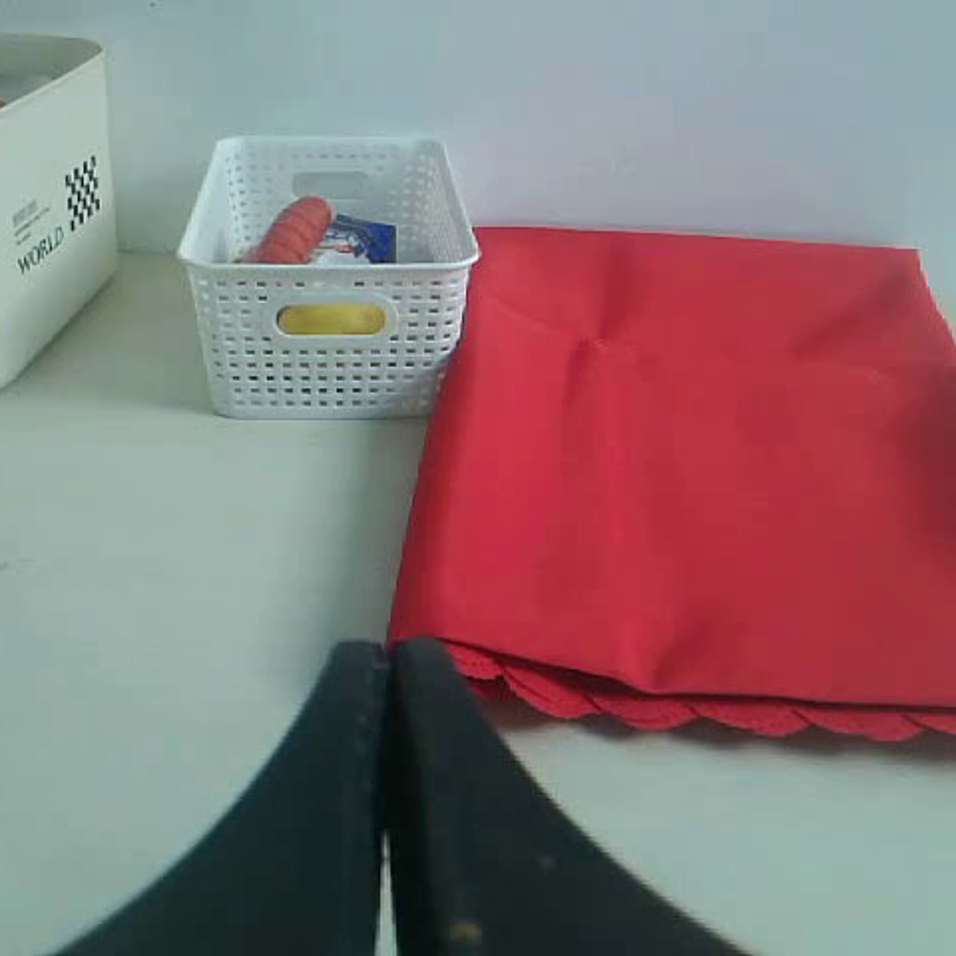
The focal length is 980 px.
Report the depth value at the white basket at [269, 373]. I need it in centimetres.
Around 49.6 cm

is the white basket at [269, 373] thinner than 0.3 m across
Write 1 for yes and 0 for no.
1

